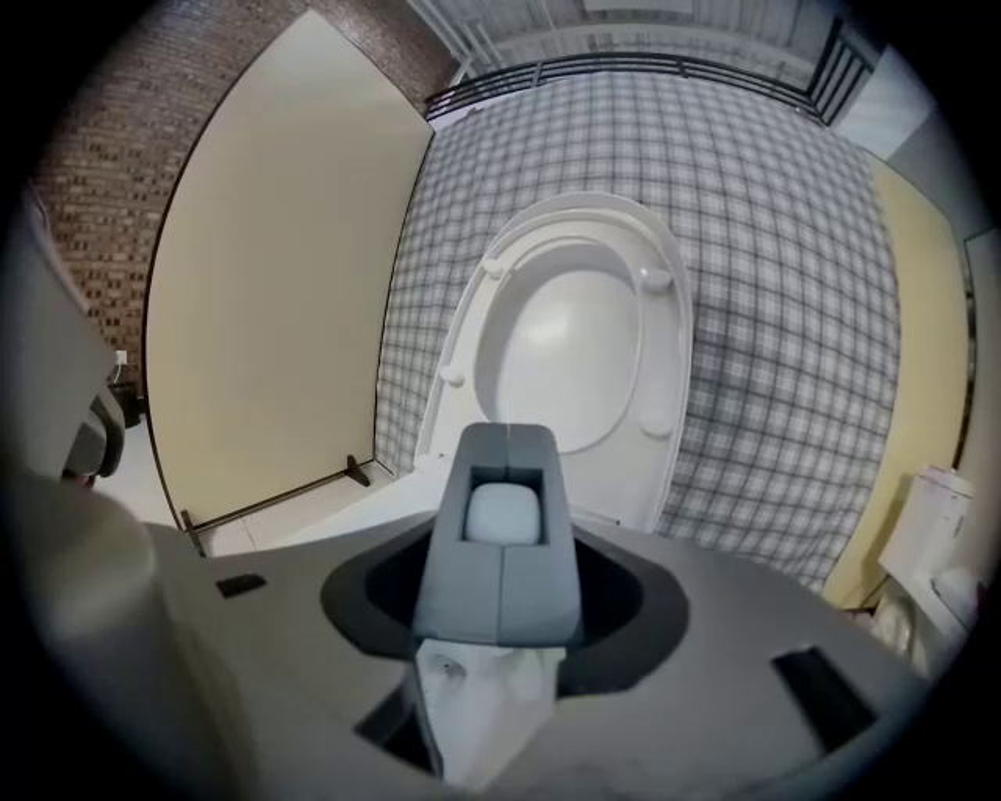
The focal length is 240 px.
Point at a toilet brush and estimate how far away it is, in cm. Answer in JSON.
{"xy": [509, 515], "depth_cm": 7.8}
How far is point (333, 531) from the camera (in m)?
0.227
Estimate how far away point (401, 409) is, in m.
0.939
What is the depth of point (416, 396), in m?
0.869
